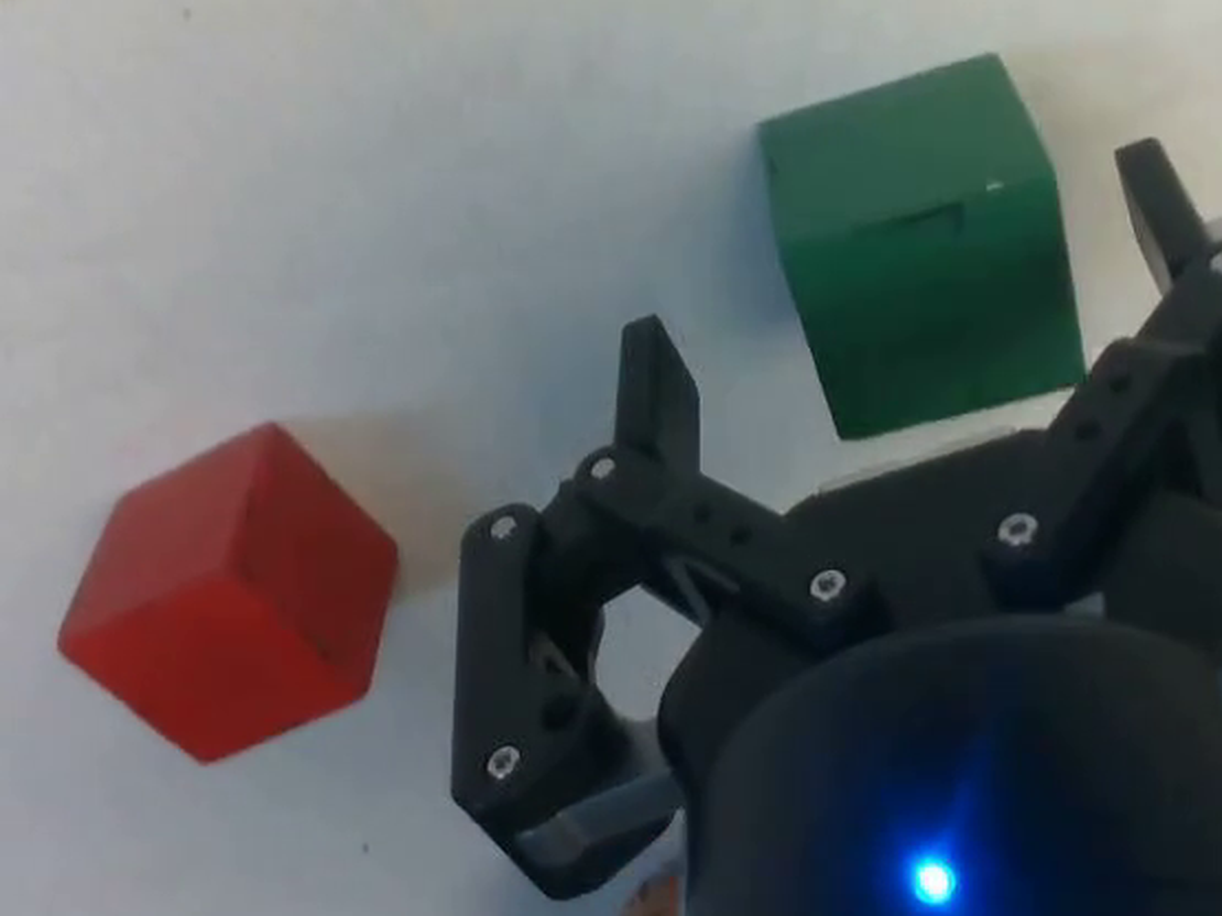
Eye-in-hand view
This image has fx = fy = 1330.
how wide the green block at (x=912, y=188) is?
4.8 centimeters
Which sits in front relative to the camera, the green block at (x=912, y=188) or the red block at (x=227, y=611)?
the green block
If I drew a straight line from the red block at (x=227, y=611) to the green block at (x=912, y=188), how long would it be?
16.6 centimeters
